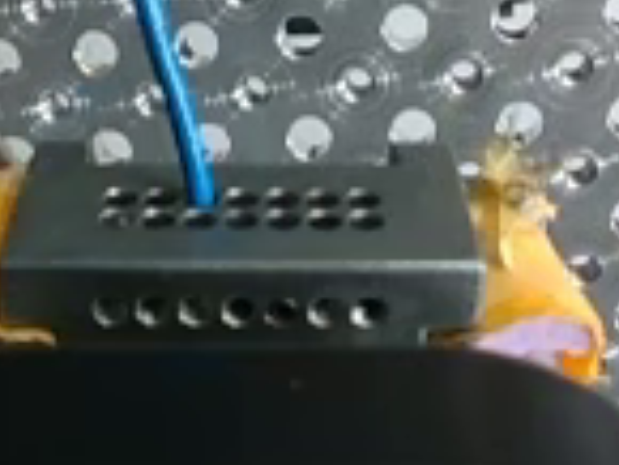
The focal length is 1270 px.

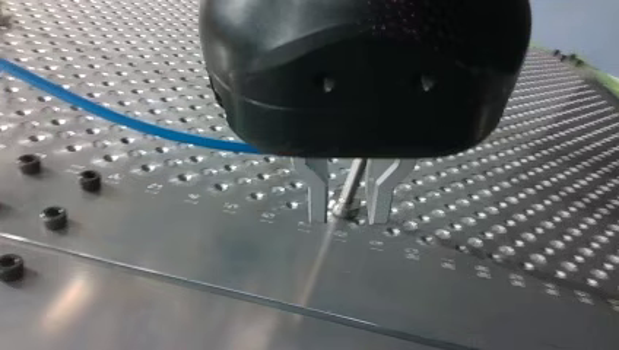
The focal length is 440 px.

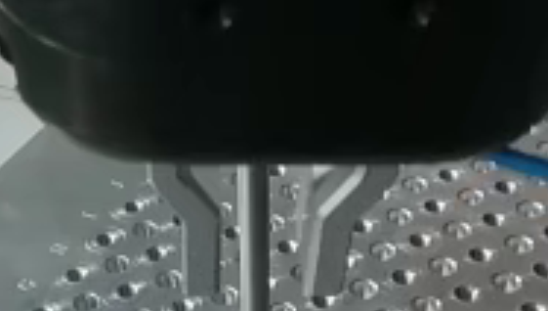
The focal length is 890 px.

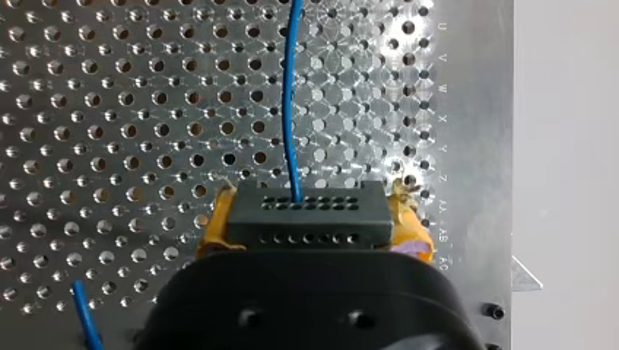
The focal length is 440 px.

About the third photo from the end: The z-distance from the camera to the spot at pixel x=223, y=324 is 176 millimeters.
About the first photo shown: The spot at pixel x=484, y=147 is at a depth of 242 millimeters.
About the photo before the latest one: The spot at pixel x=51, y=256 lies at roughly 298 millimeters from the camera.
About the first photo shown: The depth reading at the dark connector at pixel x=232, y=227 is 119 millimeters.
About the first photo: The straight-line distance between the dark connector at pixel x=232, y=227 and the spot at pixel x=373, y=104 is 127 millimeters.
